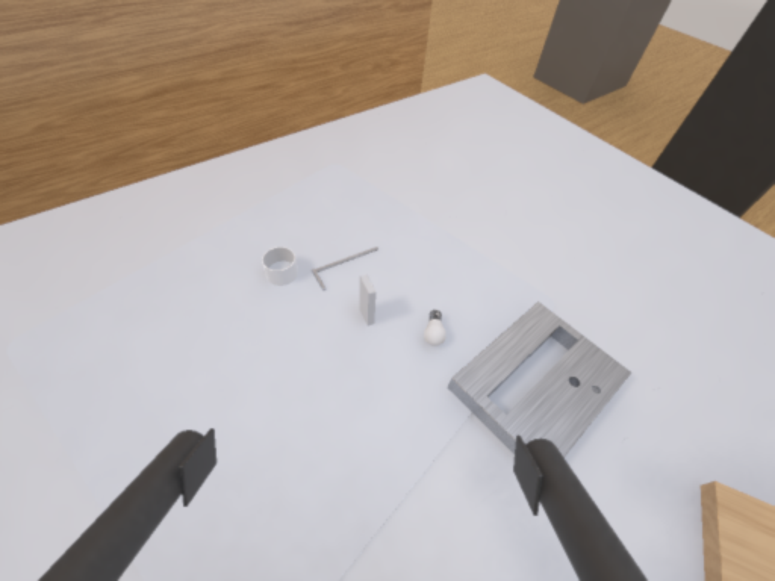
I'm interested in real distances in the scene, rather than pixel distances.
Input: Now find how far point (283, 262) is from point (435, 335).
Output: 18.0 cm
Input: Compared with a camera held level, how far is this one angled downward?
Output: 52°
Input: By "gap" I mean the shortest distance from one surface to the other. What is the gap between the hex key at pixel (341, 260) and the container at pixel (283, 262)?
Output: 1.4 cm
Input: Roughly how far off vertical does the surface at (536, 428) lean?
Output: 90°
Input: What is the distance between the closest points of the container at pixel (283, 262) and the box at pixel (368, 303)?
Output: 7.7 cm
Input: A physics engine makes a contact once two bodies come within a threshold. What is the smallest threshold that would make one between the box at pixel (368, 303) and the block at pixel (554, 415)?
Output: 9.1 cm
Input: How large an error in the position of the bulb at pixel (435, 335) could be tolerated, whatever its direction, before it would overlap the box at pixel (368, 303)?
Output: 4.8 cm
